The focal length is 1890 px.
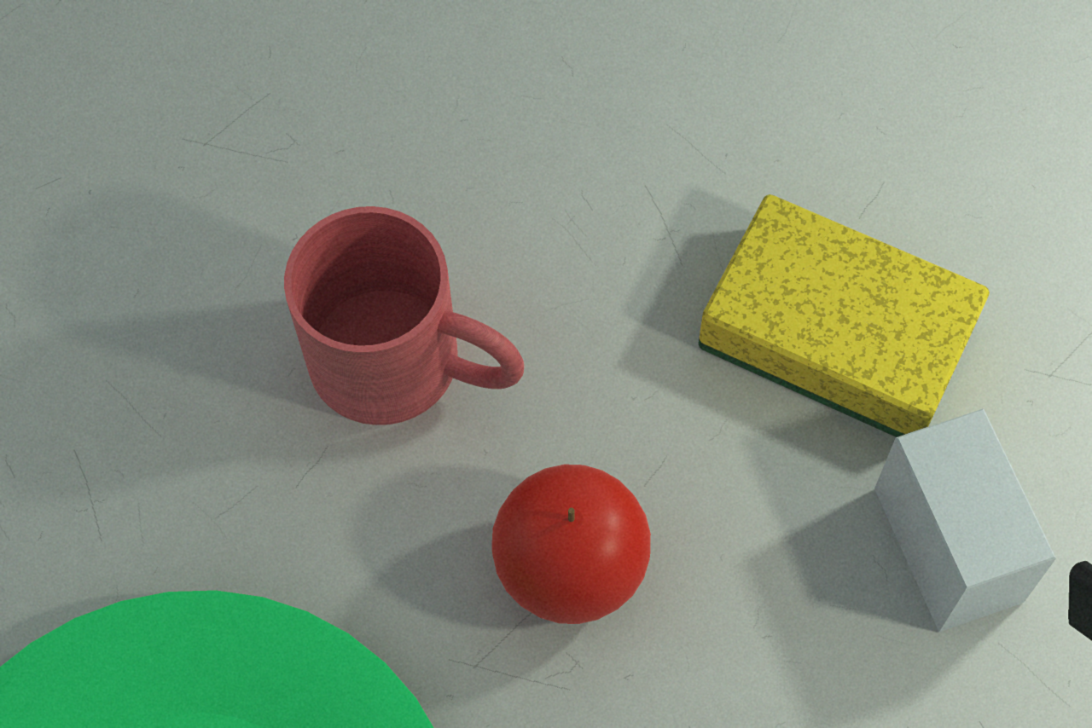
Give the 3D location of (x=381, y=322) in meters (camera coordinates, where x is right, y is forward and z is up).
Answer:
(-0.076, 0.869, 0.019)

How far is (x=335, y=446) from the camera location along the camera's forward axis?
0.848 meters

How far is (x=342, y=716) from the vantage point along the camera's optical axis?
2.577 feet

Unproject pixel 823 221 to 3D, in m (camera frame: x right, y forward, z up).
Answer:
(0.126, 0.854, 0.065)

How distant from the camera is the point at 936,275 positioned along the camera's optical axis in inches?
33.16

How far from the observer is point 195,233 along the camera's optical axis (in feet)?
2.932

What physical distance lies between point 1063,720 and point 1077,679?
1.9 cm

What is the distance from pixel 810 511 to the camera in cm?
83.3

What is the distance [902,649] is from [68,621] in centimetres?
35.4

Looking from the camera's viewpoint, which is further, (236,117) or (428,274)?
(236,117)

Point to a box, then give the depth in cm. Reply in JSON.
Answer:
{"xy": [962, 520], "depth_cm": 76.6}

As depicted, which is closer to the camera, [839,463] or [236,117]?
[839,463]

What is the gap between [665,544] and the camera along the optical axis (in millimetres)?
827

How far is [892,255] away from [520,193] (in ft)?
0.587

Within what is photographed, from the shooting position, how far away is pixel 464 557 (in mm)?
826

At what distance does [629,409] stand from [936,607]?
0.529 ft

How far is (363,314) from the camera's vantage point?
871mm

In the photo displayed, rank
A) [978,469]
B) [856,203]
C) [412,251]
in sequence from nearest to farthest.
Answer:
[978,469], [412,251], [856,203]
